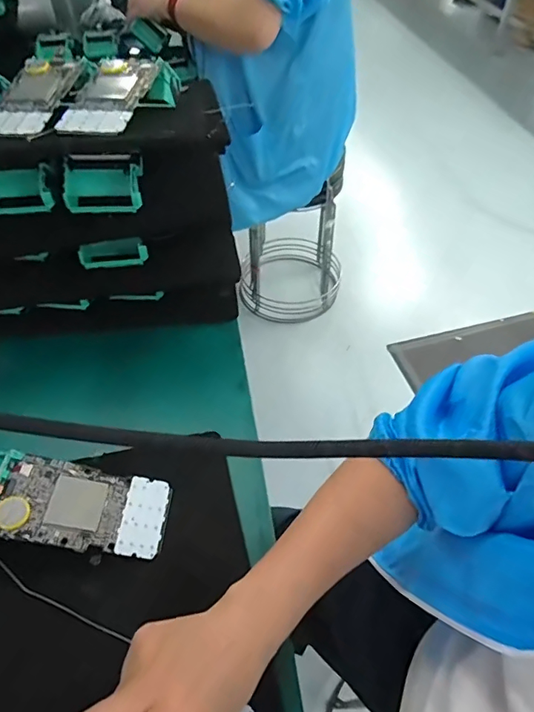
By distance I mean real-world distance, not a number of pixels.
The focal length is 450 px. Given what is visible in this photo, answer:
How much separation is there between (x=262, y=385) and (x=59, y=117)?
1.306 meters

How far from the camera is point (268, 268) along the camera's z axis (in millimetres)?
1820

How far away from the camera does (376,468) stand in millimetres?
365

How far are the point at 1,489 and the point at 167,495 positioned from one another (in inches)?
5.15

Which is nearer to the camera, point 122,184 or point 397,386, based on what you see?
point 122,184

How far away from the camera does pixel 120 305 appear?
0.552 meters

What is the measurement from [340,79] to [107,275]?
2.889ft

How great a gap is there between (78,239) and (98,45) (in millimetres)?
783

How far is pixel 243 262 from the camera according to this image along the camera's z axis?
1548 millimetres

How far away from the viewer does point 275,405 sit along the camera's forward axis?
1.678 metres

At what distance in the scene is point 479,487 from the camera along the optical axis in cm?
27.8

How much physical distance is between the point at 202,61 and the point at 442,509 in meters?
1.035

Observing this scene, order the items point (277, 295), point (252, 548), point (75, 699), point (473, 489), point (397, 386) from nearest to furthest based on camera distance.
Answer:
point (473, 489)
point (252, 548)
point (75, 699)
point (397, 386)
point (277, 295)

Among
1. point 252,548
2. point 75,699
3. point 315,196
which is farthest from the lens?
point 315,196

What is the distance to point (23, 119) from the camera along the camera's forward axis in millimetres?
433

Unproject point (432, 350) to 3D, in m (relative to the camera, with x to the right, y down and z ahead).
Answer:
(0.560, -0.019, 1.544)

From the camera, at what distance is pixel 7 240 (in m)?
0.467

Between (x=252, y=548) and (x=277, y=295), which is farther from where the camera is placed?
(x=277, y=295)

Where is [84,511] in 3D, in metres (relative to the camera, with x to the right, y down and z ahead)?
(-0.148, 0.126, 0.370)

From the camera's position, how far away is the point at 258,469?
17.48 inches

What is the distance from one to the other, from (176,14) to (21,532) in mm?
999

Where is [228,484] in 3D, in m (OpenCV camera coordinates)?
(-0.036, 0.121, 0.427)

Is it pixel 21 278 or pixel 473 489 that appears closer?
pixel 473 489
